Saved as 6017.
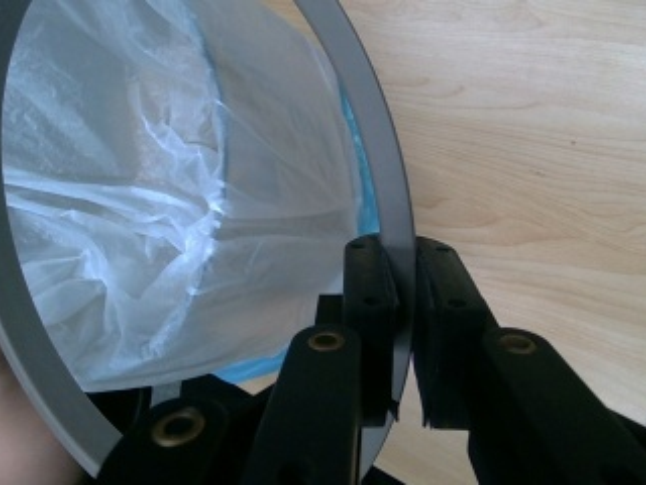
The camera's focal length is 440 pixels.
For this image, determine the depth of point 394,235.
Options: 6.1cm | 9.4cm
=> 9.4cm
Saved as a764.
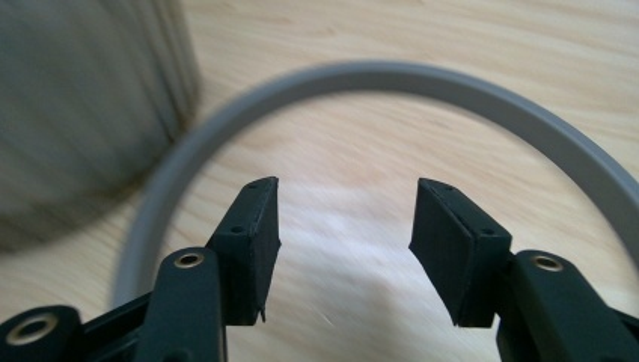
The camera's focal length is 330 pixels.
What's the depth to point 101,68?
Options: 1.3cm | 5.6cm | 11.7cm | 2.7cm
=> 11.7cm
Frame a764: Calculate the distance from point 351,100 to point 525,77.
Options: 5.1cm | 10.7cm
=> 10.7cm
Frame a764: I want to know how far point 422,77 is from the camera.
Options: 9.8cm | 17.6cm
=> 17.6cm
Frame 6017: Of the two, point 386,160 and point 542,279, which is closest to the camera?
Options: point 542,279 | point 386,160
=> point 386,160
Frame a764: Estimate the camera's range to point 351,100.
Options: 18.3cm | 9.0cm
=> 18.3cm
